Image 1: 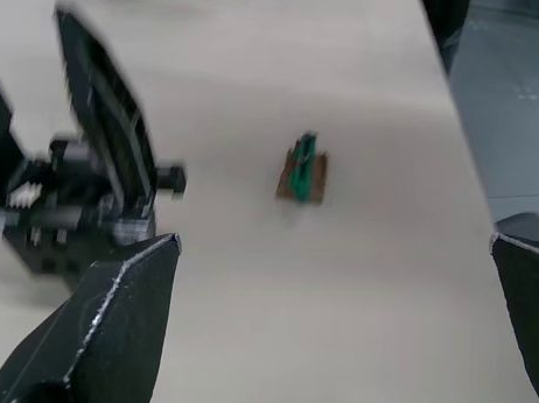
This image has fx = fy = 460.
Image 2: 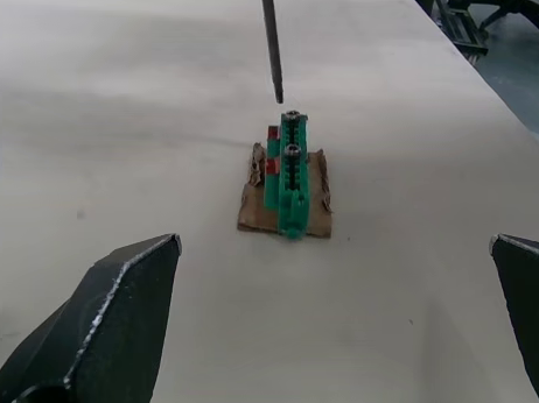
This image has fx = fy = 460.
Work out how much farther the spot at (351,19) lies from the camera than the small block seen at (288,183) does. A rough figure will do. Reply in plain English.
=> The extra depth of the spot at (351,19) over the small block seen at (288,183) is 14 cm.
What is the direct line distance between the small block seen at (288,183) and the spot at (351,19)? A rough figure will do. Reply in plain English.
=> Straight-line distance, the small block seen at (288,183) to the spot at (351,19): 18 cm.
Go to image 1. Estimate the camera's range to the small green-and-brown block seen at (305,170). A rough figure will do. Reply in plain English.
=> The distance from the camera to the small green-and-brown block seen at (305,170) is 27 cm.
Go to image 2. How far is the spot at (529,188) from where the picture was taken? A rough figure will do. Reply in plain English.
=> Seen from the camera, the spot at (529,188) lies at a depth of 16 cm.
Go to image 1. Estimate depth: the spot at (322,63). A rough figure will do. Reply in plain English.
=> The camera sees the spot at (322,63) at a depth of 36 cm.
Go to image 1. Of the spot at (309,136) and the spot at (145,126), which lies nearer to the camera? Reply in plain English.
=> In the depth comparison of the spot at (309,136) and the spot at (145,126), the closer one is the spot at (145,126).
